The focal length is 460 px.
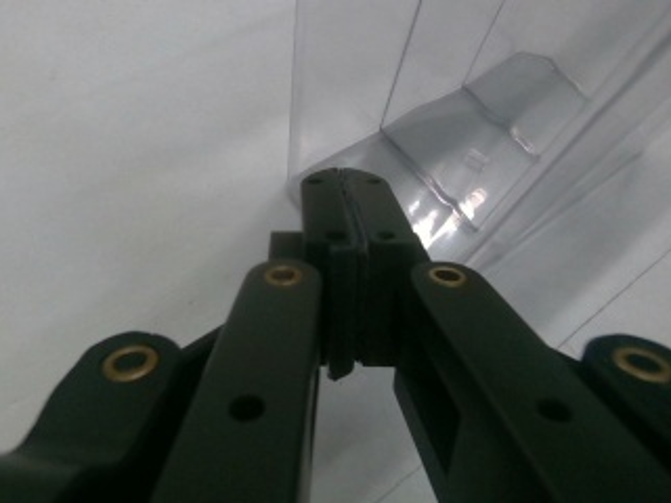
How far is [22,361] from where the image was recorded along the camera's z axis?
0.109 m

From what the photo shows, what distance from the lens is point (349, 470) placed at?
0.110 metres

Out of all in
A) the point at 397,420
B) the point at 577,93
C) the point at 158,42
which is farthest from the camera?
the point at 577,93

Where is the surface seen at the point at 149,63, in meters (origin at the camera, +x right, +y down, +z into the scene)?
(-0.068, -0.069, 0.162)

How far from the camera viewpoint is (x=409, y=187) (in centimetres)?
15.2

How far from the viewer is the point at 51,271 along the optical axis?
12.1 cm

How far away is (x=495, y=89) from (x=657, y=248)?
0.081m

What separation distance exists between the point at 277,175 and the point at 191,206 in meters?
0.029

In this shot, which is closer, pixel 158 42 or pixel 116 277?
pixel 116 277

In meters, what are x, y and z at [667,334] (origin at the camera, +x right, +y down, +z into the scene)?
(0.098, 0.025, 0.140)

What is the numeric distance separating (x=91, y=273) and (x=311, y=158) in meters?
0.076

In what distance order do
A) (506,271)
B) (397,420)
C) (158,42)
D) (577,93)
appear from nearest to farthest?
(397,420) → (506,271) → (158,42) → (577,93)

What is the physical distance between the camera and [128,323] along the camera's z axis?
11.7 cm

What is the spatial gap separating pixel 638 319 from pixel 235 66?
0.519 ft

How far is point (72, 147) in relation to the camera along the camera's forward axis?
0.140 m

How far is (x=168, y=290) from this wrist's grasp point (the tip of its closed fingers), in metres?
0.050

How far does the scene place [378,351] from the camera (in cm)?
8.8

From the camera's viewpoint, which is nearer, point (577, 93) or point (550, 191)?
point (550, 191)

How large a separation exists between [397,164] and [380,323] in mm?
83

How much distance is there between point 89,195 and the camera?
133 millimetres

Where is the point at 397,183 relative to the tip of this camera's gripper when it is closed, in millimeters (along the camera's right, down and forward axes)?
(22, -18, 44)

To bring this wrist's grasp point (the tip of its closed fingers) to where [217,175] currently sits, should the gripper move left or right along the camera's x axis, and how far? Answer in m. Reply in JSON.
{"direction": "left", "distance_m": 0.036}

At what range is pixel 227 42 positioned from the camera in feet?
0.565

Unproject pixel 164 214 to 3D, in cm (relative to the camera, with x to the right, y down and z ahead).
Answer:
(-5.2, -1.1, 13.4)

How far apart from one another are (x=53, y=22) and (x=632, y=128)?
225 mm

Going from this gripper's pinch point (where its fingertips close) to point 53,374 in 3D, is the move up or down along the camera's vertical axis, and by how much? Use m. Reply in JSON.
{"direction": "down", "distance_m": 0.035}
